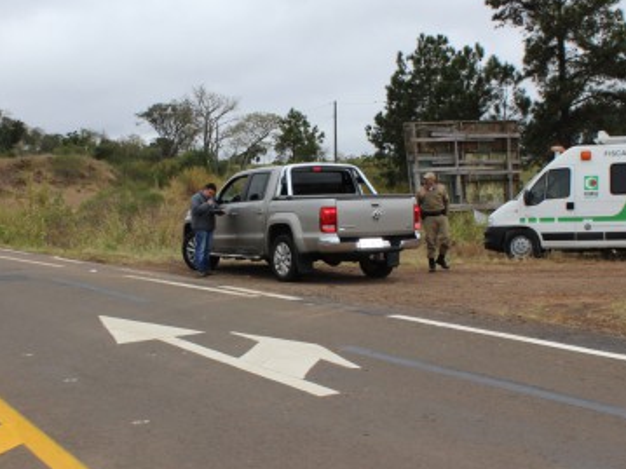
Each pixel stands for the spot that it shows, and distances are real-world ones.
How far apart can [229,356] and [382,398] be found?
1.97 metres

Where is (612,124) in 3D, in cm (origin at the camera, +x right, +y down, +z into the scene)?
(1310, -482, 3971)

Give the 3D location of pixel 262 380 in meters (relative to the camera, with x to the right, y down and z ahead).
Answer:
(-0.41, 1.16, 6.90)

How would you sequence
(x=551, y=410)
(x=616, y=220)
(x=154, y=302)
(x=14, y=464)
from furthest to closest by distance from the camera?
(x=616, y=220)
(x=154, y=302)
(x=551, y=410)
(x=14, y=464)

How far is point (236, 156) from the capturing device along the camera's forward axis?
70480 mm

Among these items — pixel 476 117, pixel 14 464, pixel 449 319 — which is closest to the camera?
pixel 14 464

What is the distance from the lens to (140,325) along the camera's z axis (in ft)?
31.5

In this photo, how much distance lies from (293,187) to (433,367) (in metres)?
7.56

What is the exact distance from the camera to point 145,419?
229 inches

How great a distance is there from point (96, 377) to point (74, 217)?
2391cm

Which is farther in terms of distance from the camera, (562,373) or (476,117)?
(476,117)

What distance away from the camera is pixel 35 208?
31.0 metres

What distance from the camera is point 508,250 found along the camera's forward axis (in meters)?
18.5

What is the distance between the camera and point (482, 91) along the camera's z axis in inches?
1814

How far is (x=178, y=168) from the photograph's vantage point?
55.6 metres

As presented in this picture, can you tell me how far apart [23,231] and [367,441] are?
2627cm

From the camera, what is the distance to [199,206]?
1552 cm

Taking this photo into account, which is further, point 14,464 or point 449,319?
point 449,319

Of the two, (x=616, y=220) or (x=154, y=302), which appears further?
(x=616, y=220)

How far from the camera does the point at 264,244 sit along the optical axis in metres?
14.5

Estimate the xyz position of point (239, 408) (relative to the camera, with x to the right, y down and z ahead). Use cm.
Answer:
(-52, 122, 609)

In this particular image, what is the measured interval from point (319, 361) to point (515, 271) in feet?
28.8

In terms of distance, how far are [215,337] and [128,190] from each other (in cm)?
3547
